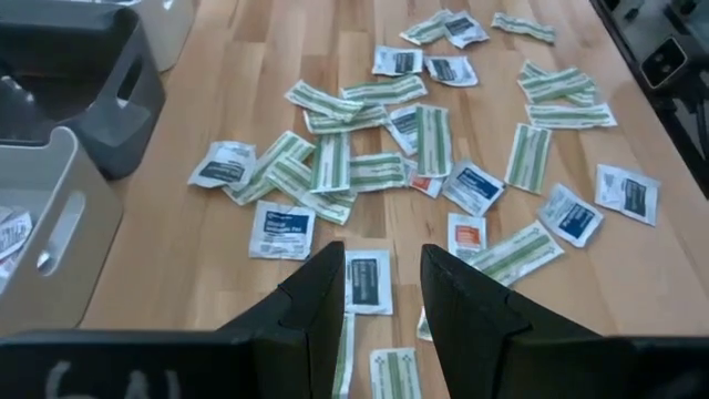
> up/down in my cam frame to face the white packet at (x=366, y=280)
Down.
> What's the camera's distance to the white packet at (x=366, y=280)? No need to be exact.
11 inches.
